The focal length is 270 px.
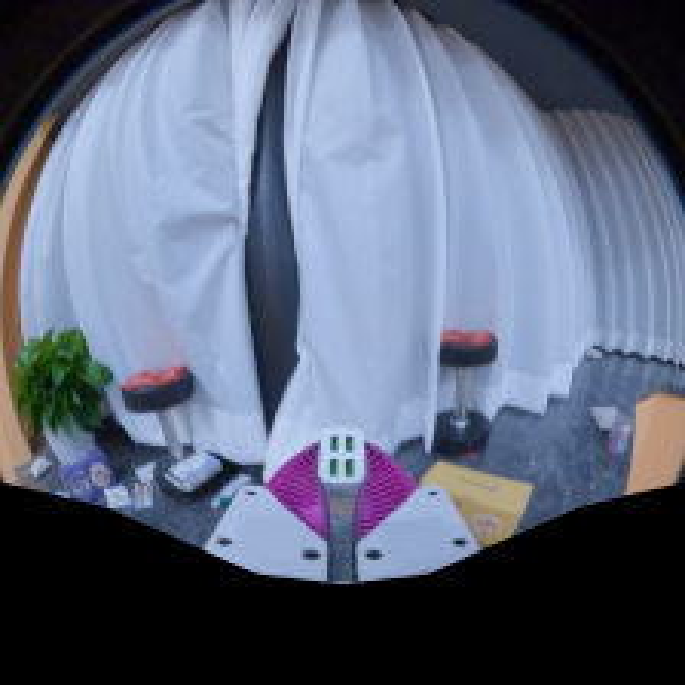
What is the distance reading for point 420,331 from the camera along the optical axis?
0.522 m

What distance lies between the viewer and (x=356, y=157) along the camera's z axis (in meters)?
0.356

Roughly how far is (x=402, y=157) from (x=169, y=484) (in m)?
0.760

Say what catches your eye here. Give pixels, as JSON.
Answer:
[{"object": "potted plant", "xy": [62, 383]}]

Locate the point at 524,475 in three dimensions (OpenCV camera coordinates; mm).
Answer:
(375, 277, 401)

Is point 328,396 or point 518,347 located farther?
point 518,347

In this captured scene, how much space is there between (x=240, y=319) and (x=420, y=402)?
1.386 feet

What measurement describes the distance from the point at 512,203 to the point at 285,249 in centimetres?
60.1

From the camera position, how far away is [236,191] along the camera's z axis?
386 mm

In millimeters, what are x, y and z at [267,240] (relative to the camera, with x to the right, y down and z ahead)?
(-130, -175, 427)

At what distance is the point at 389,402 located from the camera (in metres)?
0.461

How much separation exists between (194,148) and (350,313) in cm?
41.9

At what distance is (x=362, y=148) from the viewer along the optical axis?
352 mm

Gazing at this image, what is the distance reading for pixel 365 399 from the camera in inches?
17.40

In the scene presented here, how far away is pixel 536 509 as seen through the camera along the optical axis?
0.980ft

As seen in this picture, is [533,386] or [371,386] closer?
[371,386]

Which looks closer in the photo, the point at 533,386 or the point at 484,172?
the point at 484,172

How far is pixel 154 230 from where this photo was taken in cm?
32.2
